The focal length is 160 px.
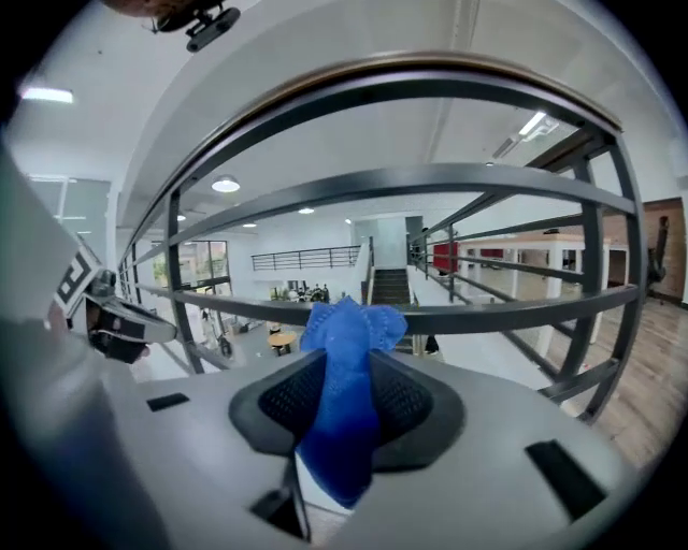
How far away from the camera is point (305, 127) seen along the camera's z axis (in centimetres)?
278.7

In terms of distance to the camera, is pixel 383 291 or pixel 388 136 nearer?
pixel 388 136

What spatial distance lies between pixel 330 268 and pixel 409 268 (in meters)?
3.076

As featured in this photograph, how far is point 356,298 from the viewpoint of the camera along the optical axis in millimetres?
3764

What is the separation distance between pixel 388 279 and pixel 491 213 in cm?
440.0

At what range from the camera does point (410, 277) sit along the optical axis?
472.7 cm

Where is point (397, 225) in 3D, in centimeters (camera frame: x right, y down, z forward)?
(226.9, -208.1, 708.2)

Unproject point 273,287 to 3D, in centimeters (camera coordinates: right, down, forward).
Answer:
(-450.2, 104.8, 916.2)

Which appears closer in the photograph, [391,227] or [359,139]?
[359,139]

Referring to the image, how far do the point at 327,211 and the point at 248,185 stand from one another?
313.3 cm

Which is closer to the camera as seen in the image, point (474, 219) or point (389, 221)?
point (474, 219)

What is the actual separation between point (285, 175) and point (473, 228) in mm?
6640

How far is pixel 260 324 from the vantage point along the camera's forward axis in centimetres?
724.8

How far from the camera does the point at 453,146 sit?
3048 mm

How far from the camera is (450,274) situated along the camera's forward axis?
58.06 inches

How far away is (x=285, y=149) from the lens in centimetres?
345.1

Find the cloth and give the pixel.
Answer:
[344,364]

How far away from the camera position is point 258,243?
7705mm
